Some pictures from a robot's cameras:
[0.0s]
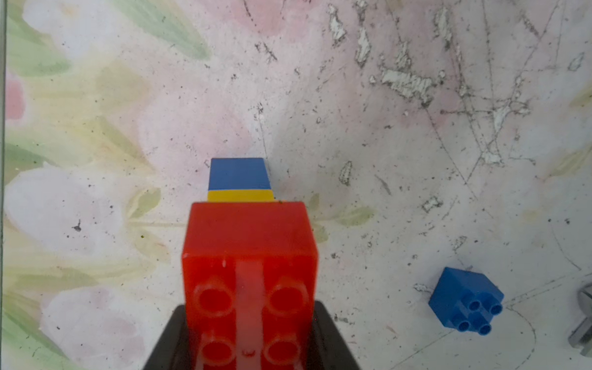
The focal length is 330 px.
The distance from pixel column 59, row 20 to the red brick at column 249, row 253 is 15.9 centimetres.
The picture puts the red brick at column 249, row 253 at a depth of 7.9 centimetres.
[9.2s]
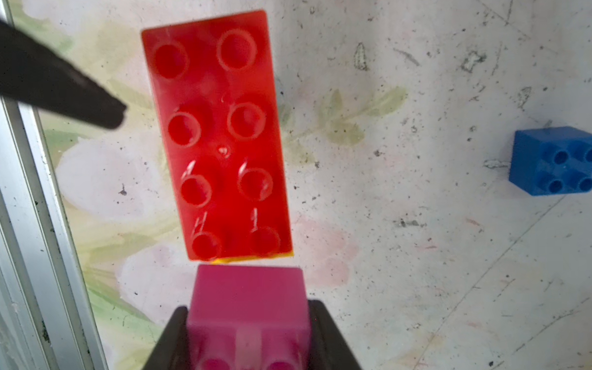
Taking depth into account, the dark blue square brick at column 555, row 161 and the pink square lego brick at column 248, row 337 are 20.1 centimetres apart.
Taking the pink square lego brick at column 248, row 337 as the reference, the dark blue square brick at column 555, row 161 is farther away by 11.9 centimetres.
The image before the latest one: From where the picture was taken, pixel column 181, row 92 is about 17.4 centimetres away.
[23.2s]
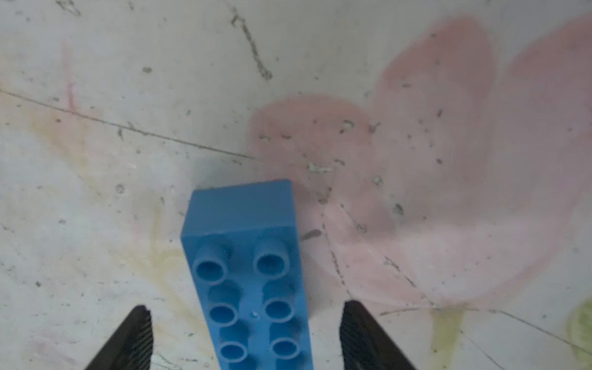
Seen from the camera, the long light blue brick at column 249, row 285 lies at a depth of 9.8 centimetres.
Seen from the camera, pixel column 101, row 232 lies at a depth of 10.9 centimetres.
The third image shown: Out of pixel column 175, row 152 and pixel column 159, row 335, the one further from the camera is pixel column 159, row 335.
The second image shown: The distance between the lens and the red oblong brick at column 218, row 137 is 8.4 centimetres.
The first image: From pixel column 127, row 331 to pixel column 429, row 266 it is 21.9 centimetres.
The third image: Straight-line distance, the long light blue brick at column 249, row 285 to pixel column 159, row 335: 6.9 centimetres.
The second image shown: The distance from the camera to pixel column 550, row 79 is 21.1 centimetres.
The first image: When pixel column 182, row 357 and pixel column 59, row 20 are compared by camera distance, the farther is pixel column 59, row 20.
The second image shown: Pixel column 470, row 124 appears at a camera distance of 21.7 centimetres.
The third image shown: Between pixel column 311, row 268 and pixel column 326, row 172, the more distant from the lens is pixel column 311, row 268.
